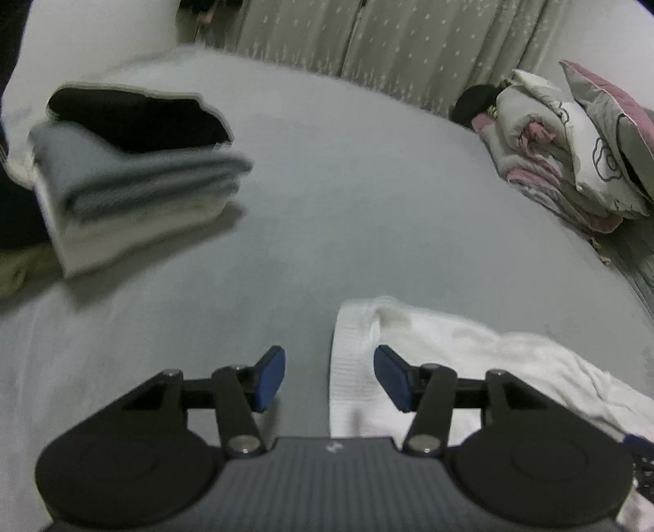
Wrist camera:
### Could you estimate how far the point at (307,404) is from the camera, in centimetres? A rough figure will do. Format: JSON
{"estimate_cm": 19}

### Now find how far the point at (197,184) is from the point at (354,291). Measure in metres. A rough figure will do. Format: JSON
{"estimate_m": 0.17}

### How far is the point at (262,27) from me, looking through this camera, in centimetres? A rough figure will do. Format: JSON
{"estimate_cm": 166}

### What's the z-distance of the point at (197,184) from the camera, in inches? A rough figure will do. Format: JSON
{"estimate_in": 9}

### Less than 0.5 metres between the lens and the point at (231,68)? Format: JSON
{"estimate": false}

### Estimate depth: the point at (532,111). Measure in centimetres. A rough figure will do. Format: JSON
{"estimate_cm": 67}

